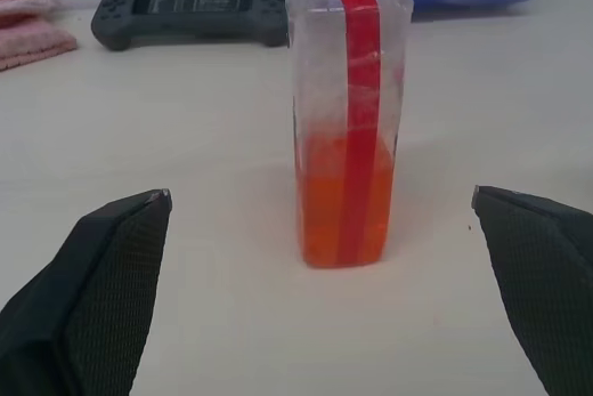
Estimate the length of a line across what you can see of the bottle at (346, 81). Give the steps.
Actual size ≈ 4.0 cm
Endpoints: (294, 84), (403, 79)
Size in the image = √((403 - 294)² + (84 - 79)²) = 109 px
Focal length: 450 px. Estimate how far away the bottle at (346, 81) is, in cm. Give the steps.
Distance = focal length × actual size / size in the image = 450 × 4.0 / 109 = 16.5 cm
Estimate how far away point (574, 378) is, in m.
0.070
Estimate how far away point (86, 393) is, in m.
0.062
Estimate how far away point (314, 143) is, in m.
0.182
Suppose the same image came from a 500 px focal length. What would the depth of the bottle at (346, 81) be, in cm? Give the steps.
Distance = focal length × actual size / size in the image = 500 × 4.0 / 109 = 18.3 cm
